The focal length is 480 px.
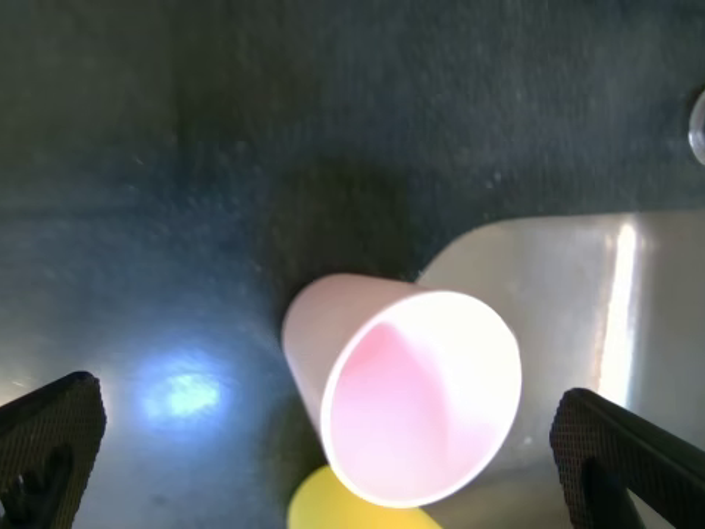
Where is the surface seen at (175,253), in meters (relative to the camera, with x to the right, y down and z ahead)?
(-0.076, -0.005, 0.198)

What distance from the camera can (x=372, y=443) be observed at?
0.188 m

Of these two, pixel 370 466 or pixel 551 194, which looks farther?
pixel 551 194

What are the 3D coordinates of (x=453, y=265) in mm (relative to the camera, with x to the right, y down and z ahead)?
(54, 0, 265)

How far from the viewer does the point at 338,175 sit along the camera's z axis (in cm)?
22.6

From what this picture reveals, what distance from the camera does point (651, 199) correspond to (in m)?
0.326

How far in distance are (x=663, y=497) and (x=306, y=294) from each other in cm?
16.0

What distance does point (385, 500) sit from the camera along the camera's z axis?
0.159 m

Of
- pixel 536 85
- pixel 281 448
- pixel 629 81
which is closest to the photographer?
pixel 281 448

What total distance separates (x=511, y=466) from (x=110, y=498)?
0.237 meters

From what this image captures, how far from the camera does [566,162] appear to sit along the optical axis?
288mm

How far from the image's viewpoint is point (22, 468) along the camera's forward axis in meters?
0.068

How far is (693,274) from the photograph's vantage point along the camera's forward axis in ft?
1.196

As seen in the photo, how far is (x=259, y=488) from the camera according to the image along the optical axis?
0.764ft

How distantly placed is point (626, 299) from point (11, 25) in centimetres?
36.8

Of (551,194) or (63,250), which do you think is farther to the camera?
(551,194)

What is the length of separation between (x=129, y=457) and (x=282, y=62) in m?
0.187

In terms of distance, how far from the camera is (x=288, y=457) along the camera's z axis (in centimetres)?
23.8

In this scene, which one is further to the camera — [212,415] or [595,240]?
[595,240]

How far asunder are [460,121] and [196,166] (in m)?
0.137

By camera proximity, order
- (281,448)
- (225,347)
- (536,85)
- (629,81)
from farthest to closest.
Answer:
(629,81) → (536,85) → (281,448) → (225,347)

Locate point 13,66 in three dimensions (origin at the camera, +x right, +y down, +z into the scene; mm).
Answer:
(-123, -72, 160)

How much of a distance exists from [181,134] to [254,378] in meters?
0.115
